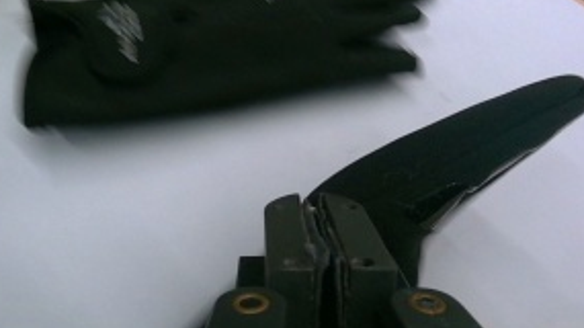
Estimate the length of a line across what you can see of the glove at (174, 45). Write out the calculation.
Actual span ≈ 19.2 cm
Endpoints: (31, 61), (416, 19)
Span in the image = √((416 - 31)² + (61 - 19)²) = 387 px
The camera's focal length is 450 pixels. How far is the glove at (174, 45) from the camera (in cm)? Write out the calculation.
Depth = focal length × actual span / span in the image = 450 × 19.2 / 387 = 22.3 cm
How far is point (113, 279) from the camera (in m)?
0.17
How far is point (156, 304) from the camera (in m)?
0.17
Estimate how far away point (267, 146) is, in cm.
20.7
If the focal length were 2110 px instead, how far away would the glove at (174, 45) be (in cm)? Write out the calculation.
Depth = focal length × actual span / span in the image = 2110 × 19.2 / 387 = 104.7 cm
